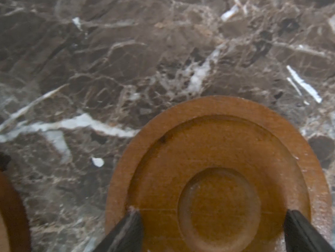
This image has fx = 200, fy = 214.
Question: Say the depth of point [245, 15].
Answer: Approximately 10.4cm

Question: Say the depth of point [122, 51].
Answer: Approximately 11.8cm

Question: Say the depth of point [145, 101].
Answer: Approximately 11.5cm

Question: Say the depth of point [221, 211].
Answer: Approximately 9.9cm

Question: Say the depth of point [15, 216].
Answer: Approximately 12.3cm

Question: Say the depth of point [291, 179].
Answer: Approximately 8.9cm

